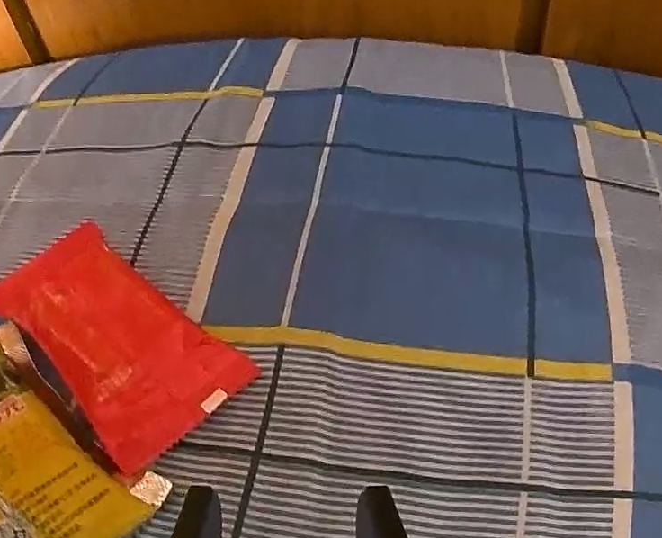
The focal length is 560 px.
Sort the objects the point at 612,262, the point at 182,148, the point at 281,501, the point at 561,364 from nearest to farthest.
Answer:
the point at 281,501
the point at 561,364
the point at 612,262
the point at 182,148

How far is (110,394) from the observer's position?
181 millimetres

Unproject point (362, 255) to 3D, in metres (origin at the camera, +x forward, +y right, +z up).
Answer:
(0.228, 0.013, 0.005)

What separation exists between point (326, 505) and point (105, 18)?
377mm

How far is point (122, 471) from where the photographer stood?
0.549 feet

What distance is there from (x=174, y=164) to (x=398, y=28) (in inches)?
7.40

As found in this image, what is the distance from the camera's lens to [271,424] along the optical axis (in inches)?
7.31

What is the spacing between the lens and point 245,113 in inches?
11.51

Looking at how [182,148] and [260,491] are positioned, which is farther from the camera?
[182,148]

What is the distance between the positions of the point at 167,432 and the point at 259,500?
0.04 m

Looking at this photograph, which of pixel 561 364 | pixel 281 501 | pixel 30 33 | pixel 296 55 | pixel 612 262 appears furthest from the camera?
pixel 30 33

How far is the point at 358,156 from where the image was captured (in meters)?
0.27

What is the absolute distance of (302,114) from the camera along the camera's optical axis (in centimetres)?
28.8

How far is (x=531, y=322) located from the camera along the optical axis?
0.671 feet

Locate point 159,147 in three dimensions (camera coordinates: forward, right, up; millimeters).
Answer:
(282, -90, 67)

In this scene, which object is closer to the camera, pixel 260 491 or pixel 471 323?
pixel 260 491

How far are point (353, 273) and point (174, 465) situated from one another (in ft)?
0.33

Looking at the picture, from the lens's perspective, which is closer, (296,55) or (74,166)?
(74,166)

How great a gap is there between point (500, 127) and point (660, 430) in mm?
170

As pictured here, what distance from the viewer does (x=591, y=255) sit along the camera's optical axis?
0.731 feet

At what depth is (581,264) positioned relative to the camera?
22.0cm

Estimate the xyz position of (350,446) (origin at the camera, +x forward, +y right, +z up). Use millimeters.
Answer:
(179, 7, -59)

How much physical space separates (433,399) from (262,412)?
0.199 feet
